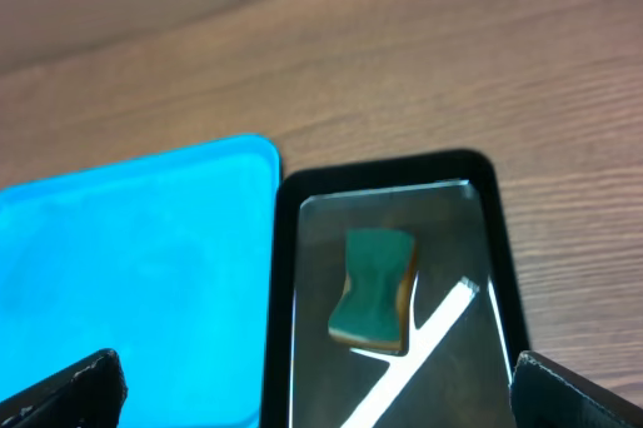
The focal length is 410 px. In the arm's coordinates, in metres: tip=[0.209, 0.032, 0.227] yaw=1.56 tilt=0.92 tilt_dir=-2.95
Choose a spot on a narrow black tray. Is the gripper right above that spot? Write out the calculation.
Narrow black tray: at (288, 314)
Spot straight below the gripper: (395, 409)
Error right in the image ~ -0.085 m
Error up in the image ~ 0.074 m
Image right, in the arm's axes = (cos(yaw), sin(yaw)) = (cos(1.56), sin(1.56)) = (0.011, 1.000)
Image up, in the arm's axes = (-sin(yaw), cos(yaw)) = (-1.000, 0.011)
Move = error right * image right + error up * image up = -0.085 * (0.011, 1.000) + 0.074 * (-1.000, 0.011) = (-0.075, -0.084) m
New position = tip + move = (0.209, 0.032) + (-0.075, -0.084) = (0.134, -0.052) m
Length of the move = sqrt((-0.075)**2 + (-0.084)**2) = 0.113 m
Lined up (within 0.02 m)? 0.113 >= 0.02, so no
